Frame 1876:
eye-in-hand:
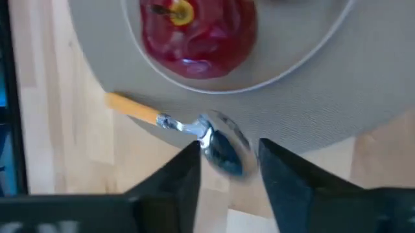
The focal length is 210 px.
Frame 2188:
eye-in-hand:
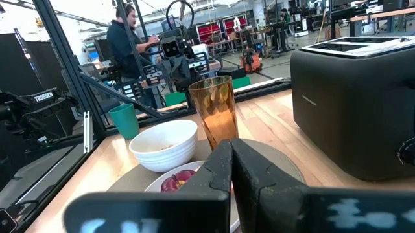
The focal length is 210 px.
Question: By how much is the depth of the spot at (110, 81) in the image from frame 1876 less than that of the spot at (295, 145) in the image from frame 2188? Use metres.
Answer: 0.190 metres

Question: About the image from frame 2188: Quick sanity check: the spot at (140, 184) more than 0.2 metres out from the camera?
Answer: yes

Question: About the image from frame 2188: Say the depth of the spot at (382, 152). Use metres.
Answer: approximately 0.268 metres

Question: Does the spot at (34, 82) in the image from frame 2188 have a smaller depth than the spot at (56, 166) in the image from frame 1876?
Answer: no

